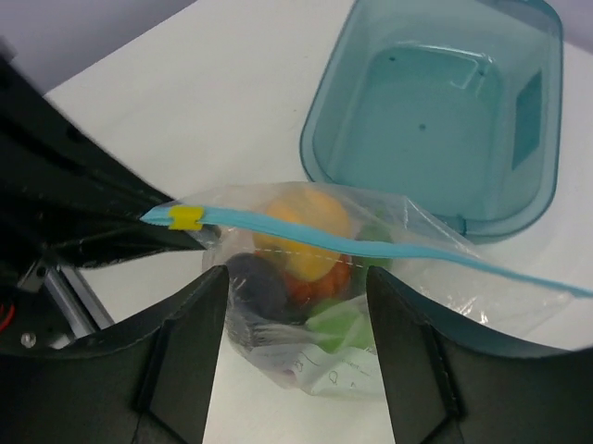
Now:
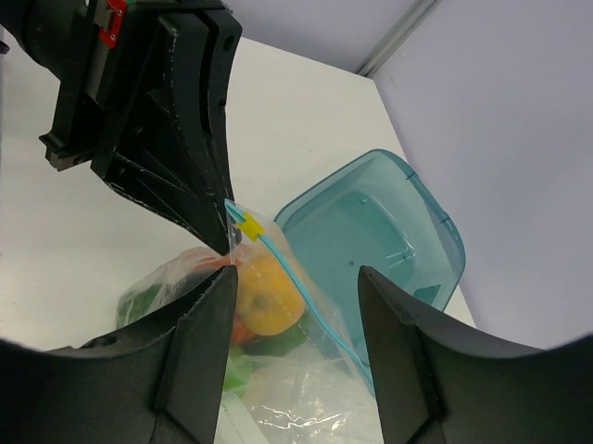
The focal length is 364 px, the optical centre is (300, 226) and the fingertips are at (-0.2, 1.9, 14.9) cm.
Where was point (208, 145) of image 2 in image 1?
[94, 178]
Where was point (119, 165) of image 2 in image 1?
[72, 248]
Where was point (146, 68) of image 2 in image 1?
out of view
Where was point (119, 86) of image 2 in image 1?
out of view
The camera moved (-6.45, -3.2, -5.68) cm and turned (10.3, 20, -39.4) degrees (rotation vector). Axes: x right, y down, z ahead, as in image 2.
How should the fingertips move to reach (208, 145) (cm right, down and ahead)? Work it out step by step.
Same point in image 1: (94, 178)
Lens distortion: small
With the camera's turn undone = (94, 178) rotated by (-10.3, -20, 39.4) degrees = (-12, 40)
Parallax in x = -12 - 208 = -220 px
Pixels from centre = -12 - 300 = -312 px
Depth = (focal length · move right - pixels from centre · move ahead) / parallax = (364 · (-6.45) - (-312) · (-5.68)) / (-220) = (-2347.8 - 1772.16) / (-220) = -4119.96 / (-220) = 18.7 cm
Right of the camera = (x - centre x) · depth / focal length = (208 - 300) · 18.7 / 364 = -4.7 cm
Down from the camera = (y - centre y) · depth / focal length = (145 - 226) · 18.7 / 364 = -4.2 cm
Offset = (right, down, depth) - fingertips = (-4.7, -4.2, 18.7) - (-0.2, 1.9, 14.9) = (-4.5, -6.1, 3.8) cm
Would closing now pinch that exact spot? no
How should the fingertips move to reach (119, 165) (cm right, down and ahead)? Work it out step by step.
Same point in image 1: (72, 248)
Lens distortion: small
With the camera's turn undone = (72, 248) rotated by (-10.3, -20, 39.4) degrees = (-116, 75)
Parallax in x = -116 - 119 = -235 px
Pixels from centre = -116 - 300 = -416 px
Depth = (focal length · move right - pixels from centre · move ahead) / parallax = (364 · (-6.45) - (-416) · (-5.68)) / (-235) = (-2347.8 - 2362.88) / (-235) = -4710.68 / (-235) = 20.0 cm
Right of the camera = (x - centre x) · depth / focal length = (119 - 300) · 20.0 / 364 = -9.9 cm
Down from the camera = (y - centre y) · depth / focal length = (165 - 226) · 20.0 / 364 = -3.4 cm
Offset = (right, down, depth) - fingertips = (-9.9, -3.4, 20.0) - (-0.2, 1.9, 14.9) = (-9.7, -5.3, 5.1) cm
Would closing now pinch that exact spot? no
